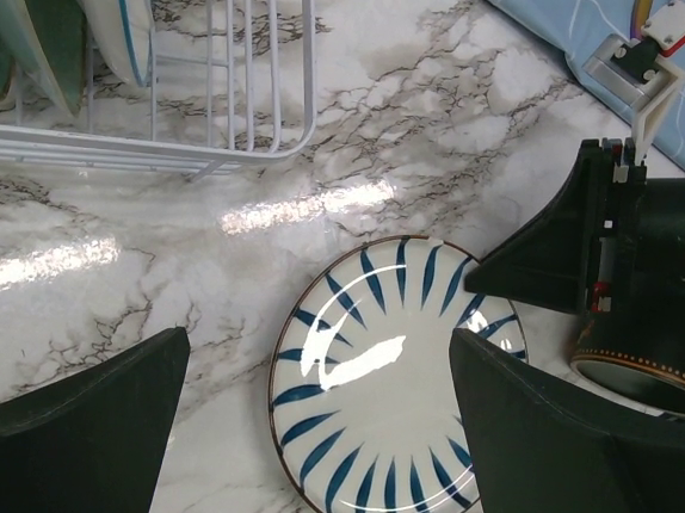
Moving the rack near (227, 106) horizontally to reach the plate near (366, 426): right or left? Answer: Right.
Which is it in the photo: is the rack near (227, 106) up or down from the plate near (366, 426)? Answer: Up.
